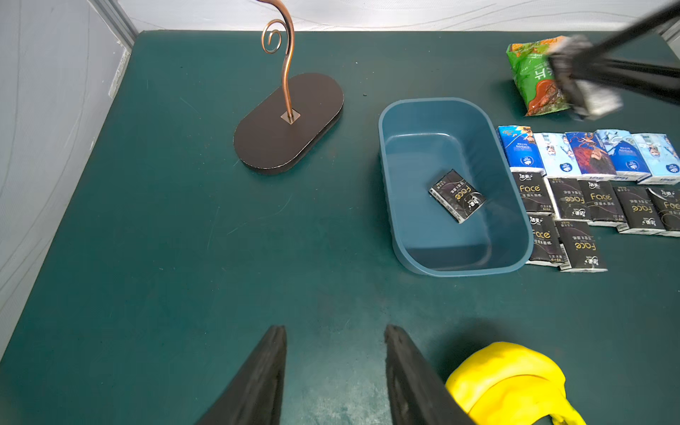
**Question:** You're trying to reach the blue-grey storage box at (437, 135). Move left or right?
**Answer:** The blue-grey storage box at (437, 135) lies to the gripper's right.

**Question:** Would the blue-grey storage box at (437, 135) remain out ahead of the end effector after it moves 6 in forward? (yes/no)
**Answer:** yes

